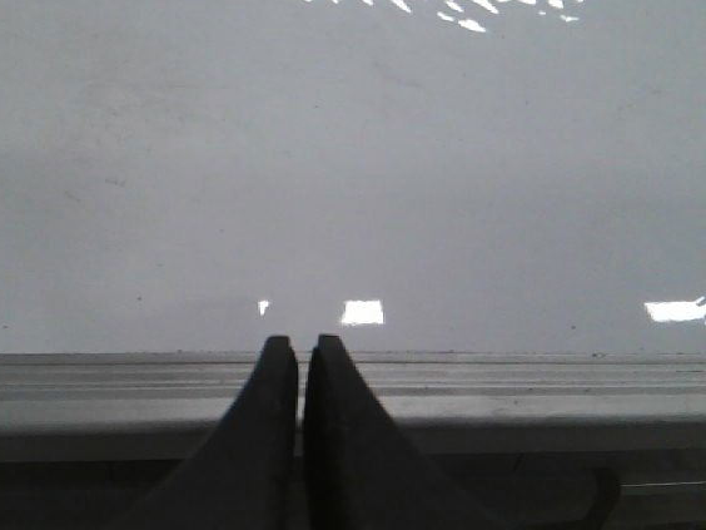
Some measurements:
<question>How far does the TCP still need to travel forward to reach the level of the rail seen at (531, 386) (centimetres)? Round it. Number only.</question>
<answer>5</answer>
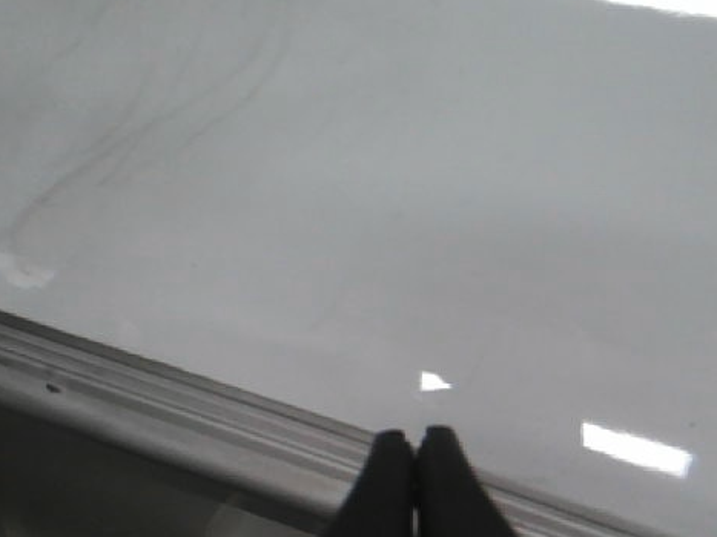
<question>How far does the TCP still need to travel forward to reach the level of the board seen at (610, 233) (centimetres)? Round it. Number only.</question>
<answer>6</answer>
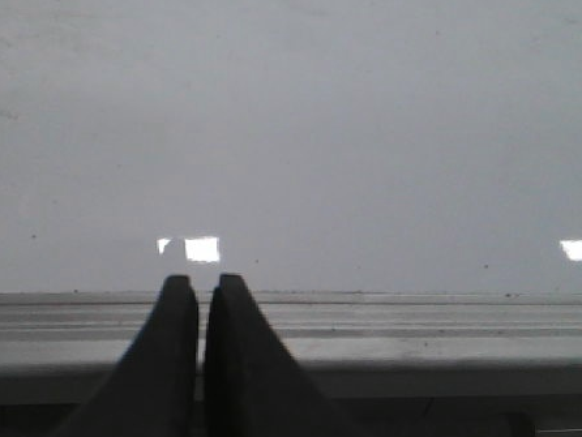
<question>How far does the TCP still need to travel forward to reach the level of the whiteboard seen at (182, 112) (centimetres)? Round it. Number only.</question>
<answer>8</answer>
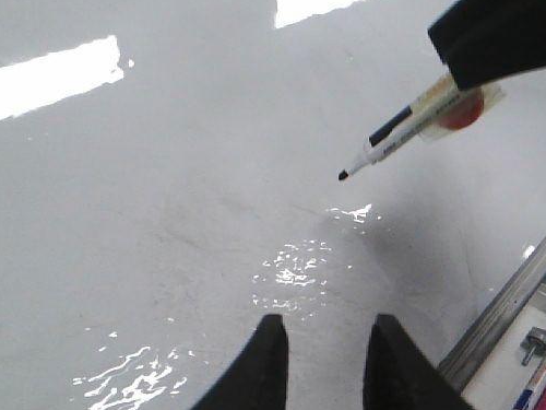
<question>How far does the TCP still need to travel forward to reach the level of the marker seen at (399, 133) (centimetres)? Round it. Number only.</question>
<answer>19</answer>
